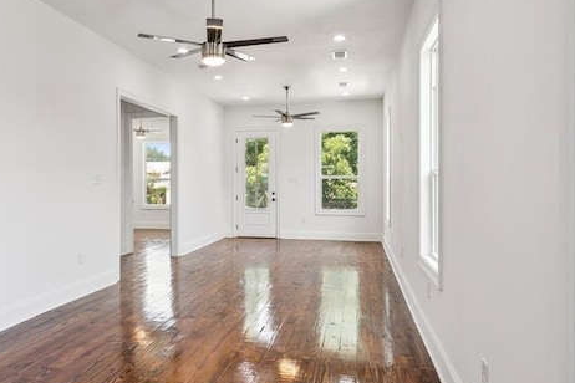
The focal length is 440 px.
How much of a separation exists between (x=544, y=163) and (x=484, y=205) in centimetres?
65

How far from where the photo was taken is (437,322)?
9.83 ft

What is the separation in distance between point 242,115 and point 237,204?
1936 mm

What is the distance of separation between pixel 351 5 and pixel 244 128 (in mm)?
5447

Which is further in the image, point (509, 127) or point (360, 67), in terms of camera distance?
point (360, 67)

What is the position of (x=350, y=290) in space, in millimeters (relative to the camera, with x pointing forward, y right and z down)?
(4956, 678, 1091)

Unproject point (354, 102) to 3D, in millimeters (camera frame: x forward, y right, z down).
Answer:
(9157, 1332, -1820)

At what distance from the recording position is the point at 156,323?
11.9 feet

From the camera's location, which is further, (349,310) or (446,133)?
(349,310)

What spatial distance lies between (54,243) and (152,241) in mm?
4771

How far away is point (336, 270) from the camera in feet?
19.8

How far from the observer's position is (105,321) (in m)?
3.66

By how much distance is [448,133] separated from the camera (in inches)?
104

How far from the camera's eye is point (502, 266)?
1732 mm

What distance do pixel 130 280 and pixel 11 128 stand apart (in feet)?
7.93

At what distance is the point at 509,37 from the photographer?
1.63 metres

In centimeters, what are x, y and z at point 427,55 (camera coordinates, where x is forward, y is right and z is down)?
(368, 112, -110)

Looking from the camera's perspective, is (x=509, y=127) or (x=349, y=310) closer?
(x=509, y=127)

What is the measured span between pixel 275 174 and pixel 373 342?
632 centimetres

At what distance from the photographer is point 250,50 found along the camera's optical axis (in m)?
5.50

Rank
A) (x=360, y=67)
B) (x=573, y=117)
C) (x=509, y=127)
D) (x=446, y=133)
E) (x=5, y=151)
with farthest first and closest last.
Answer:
(x=360, y=67) > (x=5, y=151) > (x=446, y=133) > (x=509, y=127) > (x=573, y=117)

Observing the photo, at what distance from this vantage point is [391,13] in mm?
4394

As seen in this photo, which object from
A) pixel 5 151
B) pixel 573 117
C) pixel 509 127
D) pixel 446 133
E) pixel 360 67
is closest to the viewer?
pixel 573 117
